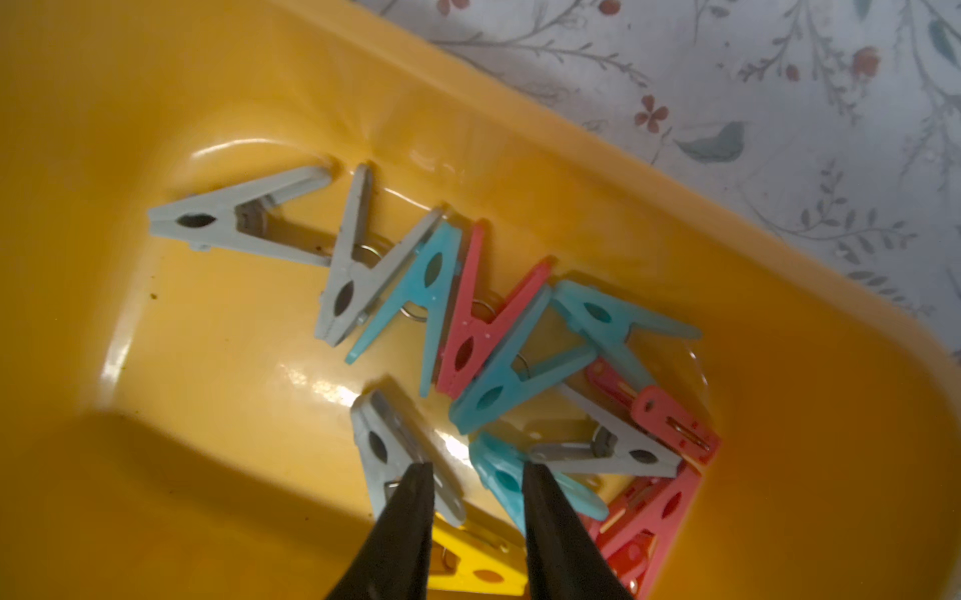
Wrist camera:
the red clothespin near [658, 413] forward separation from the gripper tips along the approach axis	2.2 centimetres
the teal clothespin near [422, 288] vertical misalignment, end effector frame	3.8 centimetres up
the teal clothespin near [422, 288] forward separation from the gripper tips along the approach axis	4.0 centimetres
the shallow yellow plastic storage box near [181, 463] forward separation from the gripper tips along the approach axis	2.1 centimetres
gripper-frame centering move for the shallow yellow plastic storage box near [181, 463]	11.0 centimetres to the left, 2.0 centimetres down
